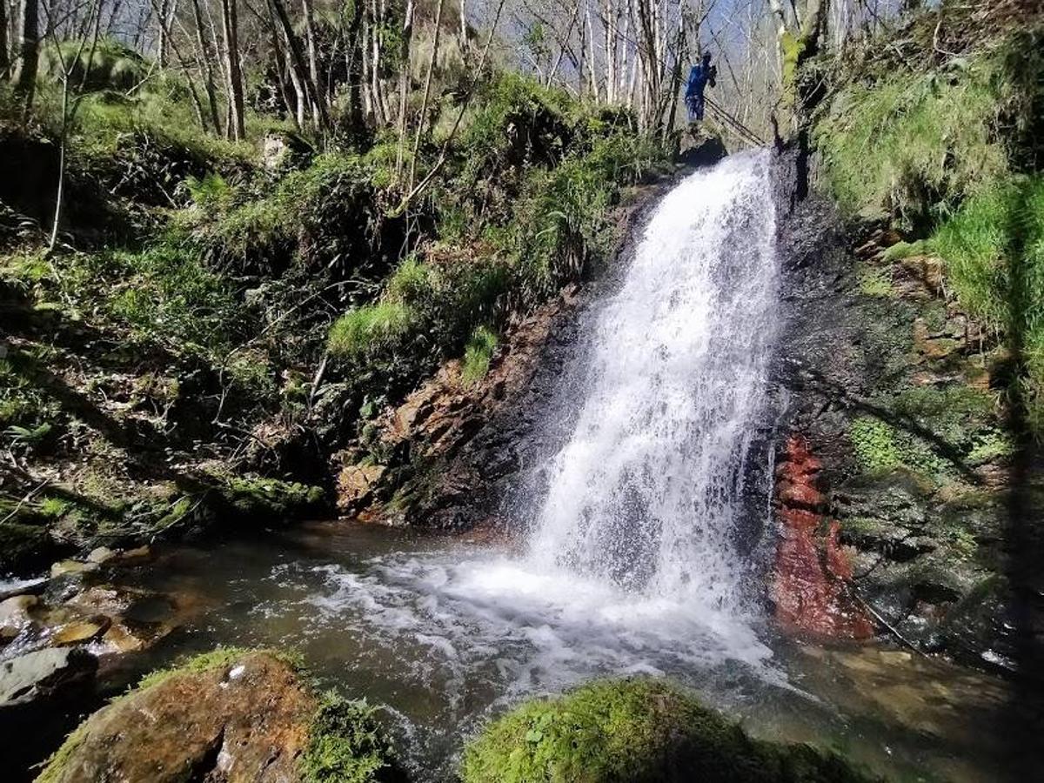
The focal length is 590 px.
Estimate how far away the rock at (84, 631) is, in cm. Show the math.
Opposite edges: (51, 638), (110, 624)
Physical size ≈ 37.0 cm
Size in the image = √((110 − 51)² + (638 − 624)²) = 61 px
Depth = focal length × physical size / size in the image = 590 × 37.0 / 61 = 357.9 cm
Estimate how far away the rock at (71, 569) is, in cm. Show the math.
Opposite edges: (49, 571), (98, 567)
Physical size ≈ 37.9 cm
Size in the image = √((98 − 49)² + (571 − 567)²) = 49 px
Depth = focal length × physical size / size in the image = 590 × 37.9 / 49 = 456.3 cm
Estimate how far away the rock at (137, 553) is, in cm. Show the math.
Opposite edges: (119, 560), (151, 551)
Physical size ≈ 27.9 cm
Size in the image = √((151 − 119)² + (560 − 551)²) = 33 px
Depth = focal length × physical size / size in the image = 590 × 27.9 / 33 = 498.8 cm
